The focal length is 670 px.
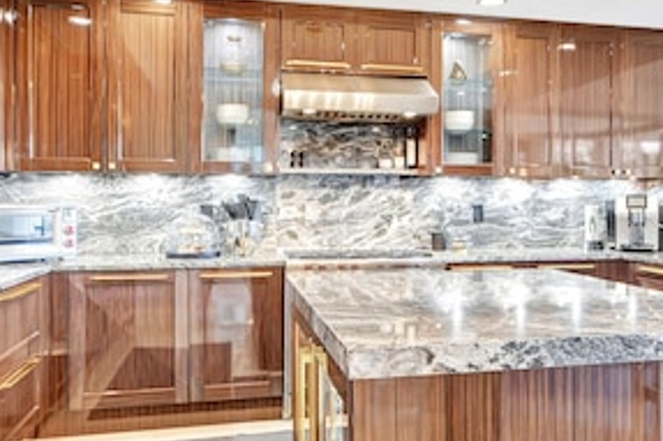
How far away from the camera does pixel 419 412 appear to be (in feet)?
4.90

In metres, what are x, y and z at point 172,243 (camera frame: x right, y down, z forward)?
(-0.99, 0.13, 4.39)

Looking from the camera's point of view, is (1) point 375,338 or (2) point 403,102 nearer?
(1) point 375,338

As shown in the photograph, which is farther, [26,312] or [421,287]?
[26,312]

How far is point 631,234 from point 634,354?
3.60 meters

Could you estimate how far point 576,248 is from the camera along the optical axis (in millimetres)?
4725

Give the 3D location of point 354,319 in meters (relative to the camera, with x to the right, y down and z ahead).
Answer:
(0.06, 0.23, 1.62)

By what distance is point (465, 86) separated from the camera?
4.41 metres

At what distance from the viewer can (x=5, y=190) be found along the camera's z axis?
424 centimetres

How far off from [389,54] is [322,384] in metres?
2.77

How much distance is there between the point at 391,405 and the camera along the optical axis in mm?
1486

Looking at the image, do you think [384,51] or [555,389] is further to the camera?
[384,51]

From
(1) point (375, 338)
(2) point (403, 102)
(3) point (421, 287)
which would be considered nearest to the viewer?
(1) point (375, 338)

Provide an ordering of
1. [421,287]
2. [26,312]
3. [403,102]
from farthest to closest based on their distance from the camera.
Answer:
[403,102]
[26,312]
[421,287]

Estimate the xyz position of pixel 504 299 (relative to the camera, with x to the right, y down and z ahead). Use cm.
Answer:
(51, 22, 191)

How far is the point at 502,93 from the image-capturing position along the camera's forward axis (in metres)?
4.40

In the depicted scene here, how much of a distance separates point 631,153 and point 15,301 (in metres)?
3.92

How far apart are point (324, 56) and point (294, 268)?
53.2 inches

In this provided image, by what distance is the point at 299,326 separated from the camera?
244cm

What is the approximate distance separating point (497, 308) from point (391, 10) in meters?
2.96

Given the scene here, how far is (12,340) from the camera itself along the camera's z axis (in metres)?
3.23

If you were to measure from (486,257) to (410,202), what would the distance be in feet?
2.38

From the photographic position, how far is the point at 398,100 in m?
4.05
